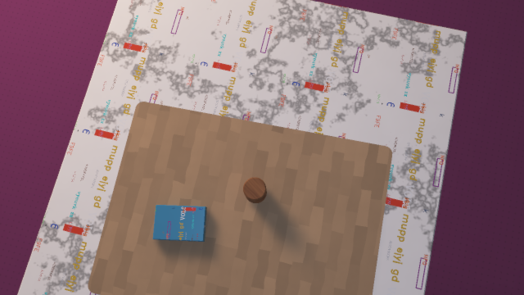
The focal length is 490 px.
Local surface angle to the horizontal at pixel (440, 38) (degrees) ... 0 deg
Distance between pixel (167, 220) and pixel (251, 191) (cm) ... 13.4 centimeters
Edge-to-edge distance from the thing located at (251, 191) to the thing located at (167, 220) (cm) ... 6.0 centimeters
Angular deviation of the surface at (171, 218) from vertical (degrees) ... 90 deg
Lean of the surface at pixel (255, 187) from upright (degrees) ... 90 deg
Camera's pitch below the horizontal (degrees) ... 77 deg
